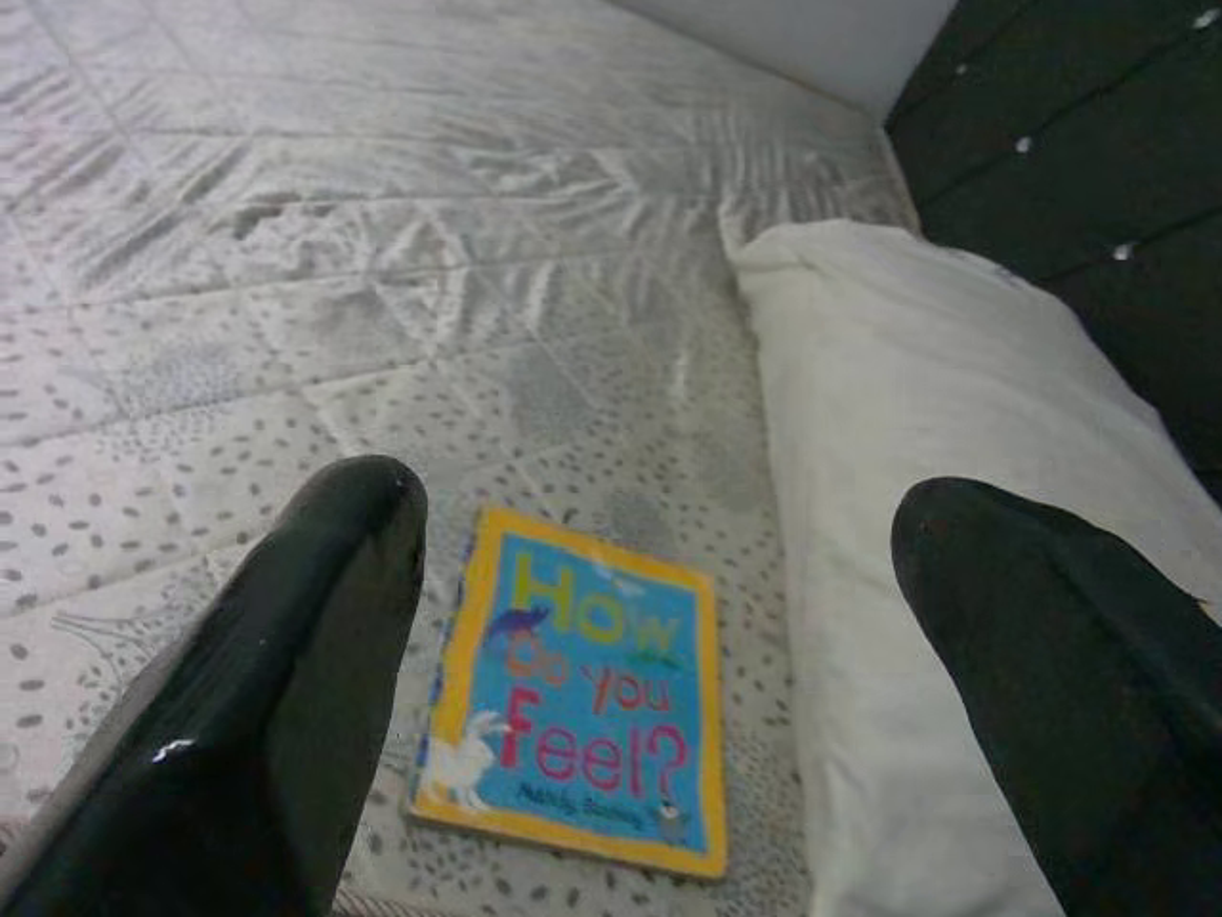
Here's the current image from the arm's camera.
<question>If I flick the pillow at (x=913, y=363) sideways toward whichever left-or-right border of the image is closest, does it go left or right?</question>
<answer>right</answer>
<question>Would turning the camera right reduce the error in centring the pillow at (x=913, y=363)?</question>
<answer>yes</answer>
